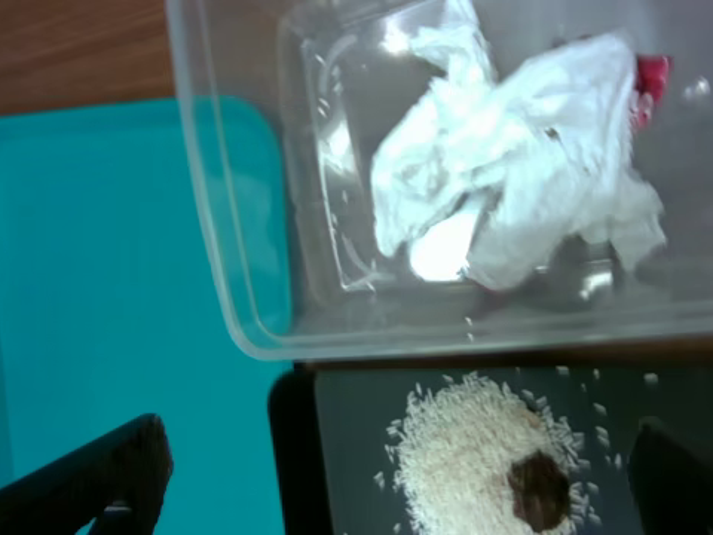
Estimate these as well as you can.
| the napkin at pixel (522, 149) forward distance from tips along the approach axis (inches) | 6 |
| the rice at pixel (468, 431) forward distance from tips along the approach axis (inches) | 6 |
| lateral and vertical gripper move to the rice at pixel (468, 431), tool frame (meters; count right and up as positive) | [+0.04, -0.14] |
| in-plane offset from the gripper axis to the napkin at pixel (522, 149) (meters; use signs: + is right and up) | [+0.06, +0.03] |
